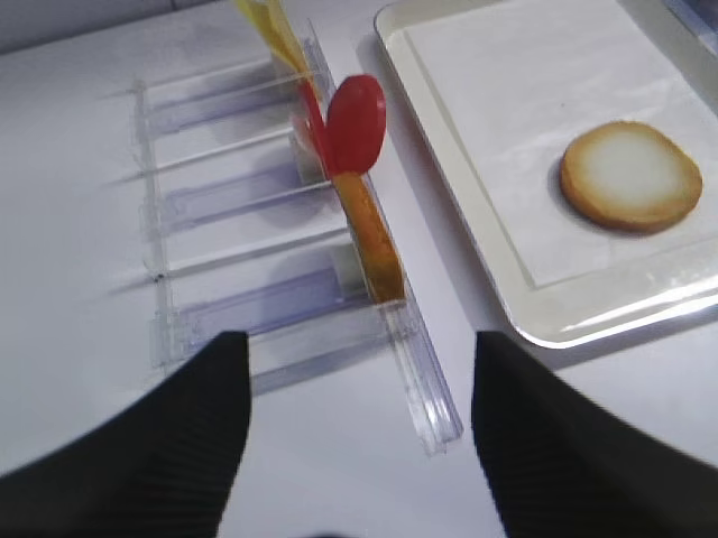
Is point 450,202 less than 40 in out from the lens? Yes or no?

yes

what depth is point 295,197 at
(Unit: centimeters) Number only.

45.3

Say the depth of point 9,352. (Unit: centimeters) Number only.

40.4

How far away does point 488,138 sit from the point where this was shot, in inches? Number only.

18.2

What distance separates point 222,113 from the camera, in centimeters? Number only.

50.9

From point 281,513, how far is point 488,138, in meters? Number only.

0.322

